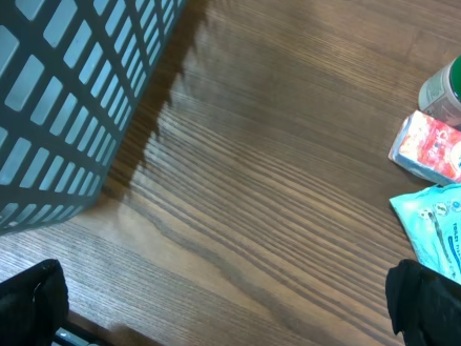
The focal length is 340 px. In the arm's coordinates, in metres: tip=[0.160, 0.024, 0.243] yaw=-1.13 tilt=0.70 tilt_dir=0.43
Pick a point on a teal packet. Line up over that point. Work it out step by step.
Teal packet: at (437, 210)
Spot straight below the gripper: (228, 251)
Gap right in the picture ≈ 0.203 m
Gap up in the picture ≈ 0.039 m
Picture right, in the arm's axes = (cos(yaw), sin(yaw)) = (cos(-1.13), sin(-1.13)) = (0.427, -0.904)
Picture up, in the arm's axes = (-sin(yaw), cos(yaw)) = (0.904, 0.427)
Move = gap right × picture right + gap up × picture up = 0.203 × (0.427, -0.904) + 0.039 × (0.904, 0.427) = (0.122, -0.167) m
Target = tip + move = (0.160, 0.024) + (0.122, -0.167) = (0.282, -0.143) m
Distance to move = √(0.122² + (-0.167)²) = 0.207 m
Already lined up (within 0.02 m)? 0.207 ≥ 0.02, so no
